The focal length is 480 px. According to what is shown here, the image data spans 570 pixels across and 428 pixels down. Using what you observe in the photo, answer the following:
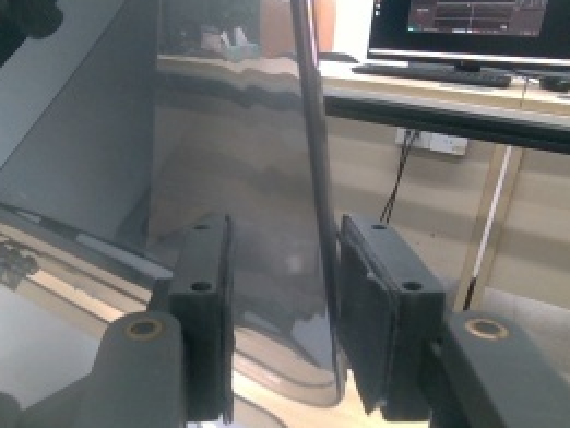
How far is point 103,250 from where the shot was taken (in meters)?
0.172

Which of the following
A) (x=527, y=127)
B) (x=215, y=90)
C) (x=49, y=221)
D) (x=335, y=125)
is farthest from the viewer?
(x=335, y=125)

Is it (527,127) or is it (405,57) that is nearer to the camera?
(527,127)

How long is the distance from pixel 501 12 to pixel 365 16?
1.316 feet

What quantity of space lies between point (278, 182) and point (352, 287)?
0.080 feet

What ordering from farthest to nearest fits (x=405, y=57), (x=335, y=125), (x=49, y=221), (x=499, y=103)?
(x=405, y=57)
(x=335, y=125)
(x=499, y=103)
(x=49, y=221)

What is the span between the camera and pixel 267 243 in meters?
0.099

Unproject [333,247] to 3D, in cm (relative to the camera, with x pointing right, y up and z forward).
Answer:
(0.9, -0.7, 9.2)

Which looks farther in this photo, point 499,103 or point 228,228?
point 499,103

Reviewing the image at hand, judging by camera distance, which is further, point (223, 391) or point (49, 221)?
point (49, 221)

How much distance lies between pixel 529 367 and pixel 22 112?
0.562 ft

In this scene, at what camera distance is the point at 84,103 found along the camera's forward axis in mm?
140

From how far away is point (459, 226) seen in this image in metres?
1.278

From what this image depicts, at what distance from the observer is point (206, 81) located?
0.095 m

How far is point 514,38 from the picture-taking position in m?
1.389

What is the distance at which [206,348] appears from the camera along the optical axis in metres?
0.073

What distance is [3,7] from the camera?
13.8cm

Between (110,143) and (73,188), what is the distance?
0.038 m

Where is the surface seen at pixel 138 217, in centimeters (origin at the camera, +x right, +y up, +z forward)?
(-4.7, -0.1, 14.9)

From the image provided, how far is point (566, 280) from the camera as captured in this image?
122.1cm

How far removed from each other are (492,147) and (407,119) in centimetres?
39.3

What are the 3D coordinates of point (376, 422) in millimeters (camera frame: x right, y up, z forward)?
(55, -127, 291)

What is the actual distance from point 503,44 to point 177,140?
1518 mm
